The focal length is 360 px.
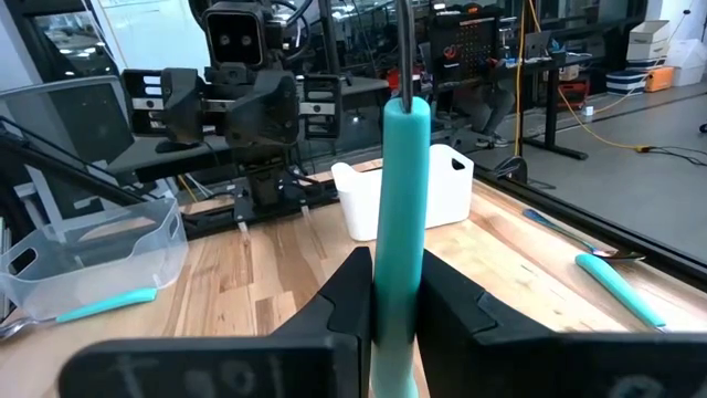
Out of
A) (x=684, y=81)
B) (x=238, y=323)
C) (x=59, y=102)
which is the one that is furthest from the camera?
(x=684, y=81)

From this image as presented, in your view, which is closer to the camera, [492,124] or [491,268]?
[491,268]

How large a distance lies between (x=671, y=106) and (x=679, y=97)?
408 mm

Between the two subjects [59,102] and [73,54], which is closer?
[59,102]

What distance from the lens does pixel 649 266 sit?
0.369 m

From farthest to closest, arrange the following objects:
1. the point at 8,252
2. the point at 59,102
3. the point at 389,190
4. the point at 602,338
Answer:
the point at 59,102, the point at 8,252, the point at 389,190, the point at 602,338

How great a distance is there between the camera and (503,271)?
1.315 ft

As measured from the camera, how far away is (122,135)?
68.67 inches

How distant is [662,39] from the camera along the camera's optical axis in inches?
157.81

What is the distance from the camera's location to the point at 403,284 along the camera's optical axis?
8.0 centimetres

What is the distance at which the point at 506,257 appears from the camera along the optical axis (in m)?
0.424

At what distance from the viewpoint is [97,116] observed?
1.679 metres

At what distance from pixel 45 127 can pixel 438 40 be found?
203.2 cm

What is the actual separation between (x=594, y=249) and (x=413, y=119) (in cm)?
43.0

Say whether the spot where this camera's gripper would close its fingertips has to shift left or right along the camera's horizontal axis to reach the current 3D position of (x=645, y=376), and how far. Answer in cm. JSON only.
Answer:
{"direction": "right", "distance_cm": 1.8}

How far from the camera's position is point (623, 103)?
13.366 feet

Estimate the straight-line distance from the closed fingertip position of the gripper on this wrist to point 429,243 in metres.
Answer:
0.380

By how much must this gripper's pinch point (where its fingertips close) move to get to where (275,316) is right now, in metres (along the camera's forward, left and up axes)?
(0.278, 0.103, -0.110)

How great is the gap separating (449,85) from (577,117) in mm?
2188

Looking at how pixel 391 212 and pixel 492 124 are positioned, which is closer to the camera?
pixel 391 212

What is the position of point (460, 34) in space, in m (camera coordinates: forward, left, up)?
(2.131, -0.596, 0.978)

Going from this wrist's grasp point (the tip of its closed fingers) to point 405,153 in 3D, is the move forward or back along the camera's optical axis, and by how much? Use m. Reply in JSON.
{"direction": "back", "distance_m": 0.036}

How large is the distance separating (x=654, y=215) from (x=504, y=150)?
1.371 meters

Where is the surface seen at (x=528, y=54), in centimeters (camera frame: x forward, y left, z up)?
(255.2, -120.7, 103.1)

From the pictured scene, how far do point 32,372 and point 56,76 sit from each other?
3464 millimetres

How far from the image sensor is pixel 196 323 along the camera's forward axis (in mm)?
397

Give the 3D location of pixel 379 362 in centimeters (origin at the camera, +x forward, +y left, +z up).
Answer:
(8.7, -0.5, -4.0)
